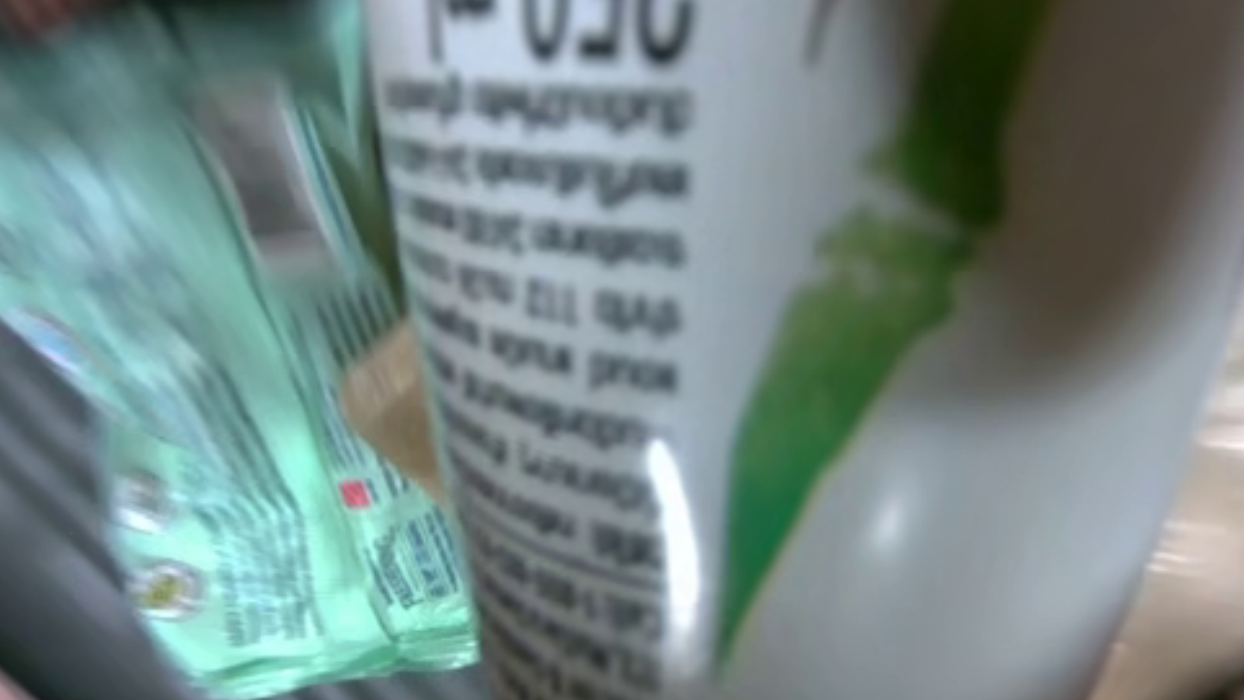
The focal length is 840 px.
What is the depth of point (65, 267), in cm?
13.9
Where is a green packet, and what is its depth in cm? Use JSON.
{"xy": [148, 195], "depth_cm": 13.6}
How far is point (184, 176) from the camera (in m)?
0.14
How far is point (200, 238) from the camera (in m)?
0.14
